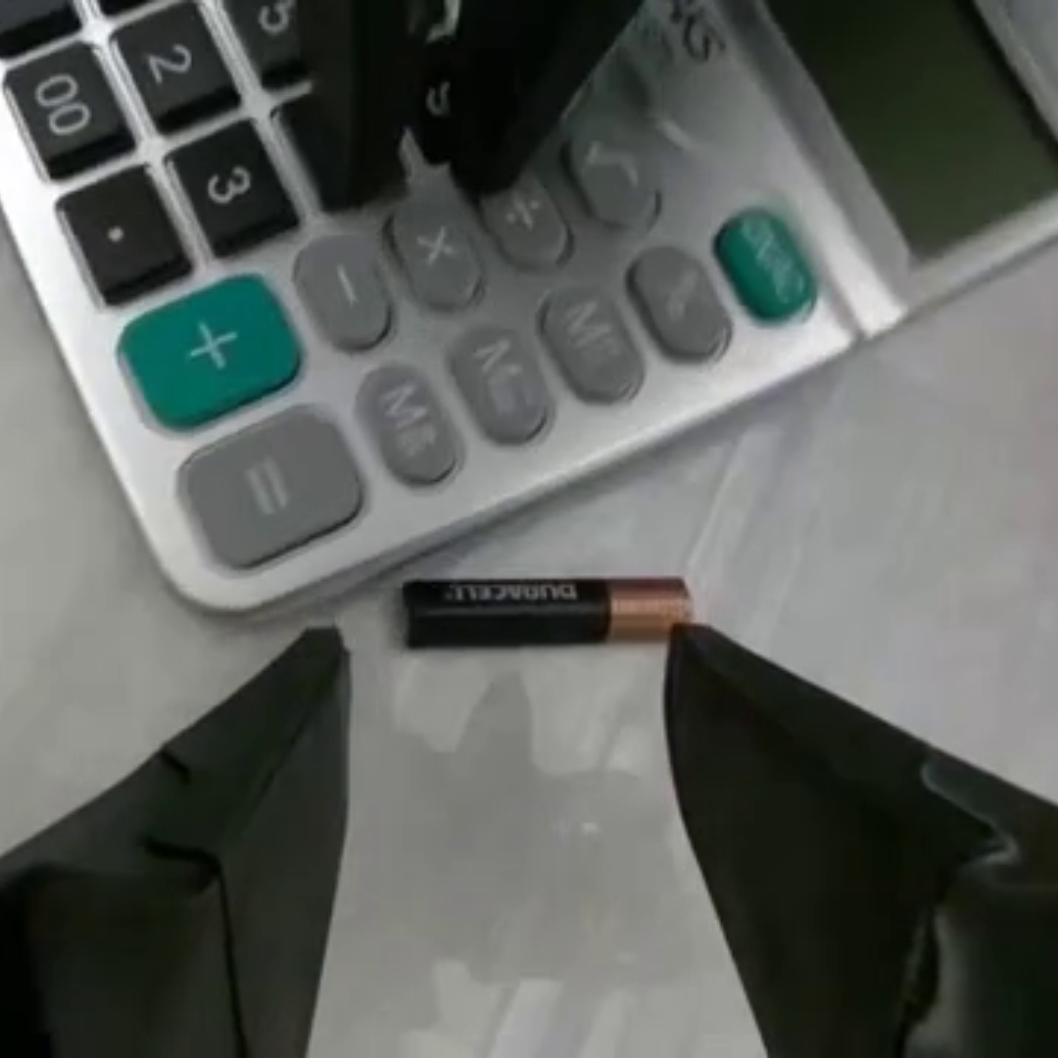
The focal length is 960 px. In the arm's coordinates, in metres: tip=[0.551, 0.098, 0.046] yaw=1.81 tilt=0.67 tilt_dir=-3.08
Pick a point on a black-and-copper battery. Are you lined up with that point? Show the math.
Black-and-copper battery: at (462, 612)
Spot straight below the gripper: (459, 727)
Error right in the image ≈ 0.000 m
Error up in the image ≈ 0.016 m
Image right, in the arm's axes = (cos(yaw), sin(yaw)) = (cos(1.81), sin(1.81)) = (-0.237, 0.972)
Image up, in the arm's axes = (-sin(yaw), cos(yaw)) = (-0.972, -0.237)
Move = error right · image right + error up · image up = 0.000 · (-0.237, 0.972) + 0.016 · (-0.972, -0.237) = (-0.016, -0.004) m
Goal = tip + move = (0.551, 0.098) + (-0.016, -0.004) = (0.535, 0.094) m
Length of the move = √((-0.016)² + (-0.004)²) = 0.016 m
Lined up (within 0.02 m)? 0.016 < 0.02, so yes
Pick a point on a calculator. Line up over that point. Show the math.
Calculator: at (362, 368)
Spot straight below the gripper: (459, 727)
Error right in the image ≈ -0.018 m
Error up in the image ≈ 0.050 m
Image right, in the arm's axes = (cos(yaw), sin(yaw)) = (cos(1.81), sin(1.81)) = (-0.237, 0.972)
Image up, in the arm's axes = (-sin(yaw), cos(yaw)) = (-0.972, -0.237)
Move = error right · image right + error up · image up = -0.018 · (-0.237, 0.972) + 0.050 · (-0.972, -0.237) = (-0.044, -0.029) m
Goal = tip + move = (0.551, 0.098) + (-0.044, -0.029) = (0.507, 0.069) m
Length of the move = √((-0.044)² + (-0.029)²) = 0.053 m
Lined up to begin with (within 0.02 m)? 0.053 ≥ 0.02, so no
